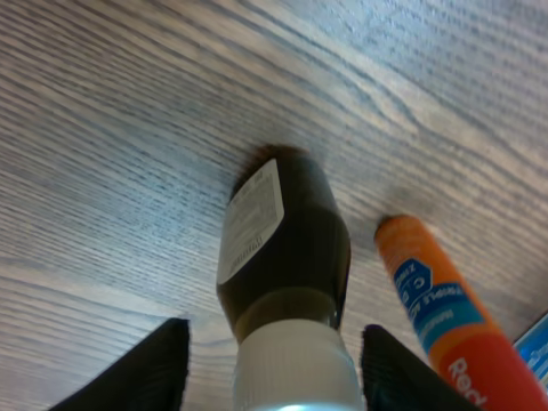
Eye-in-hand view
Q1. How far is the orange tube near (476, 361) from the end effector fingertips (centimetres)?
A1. 6.9

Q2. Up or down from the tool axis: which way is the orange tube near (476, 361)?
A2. down

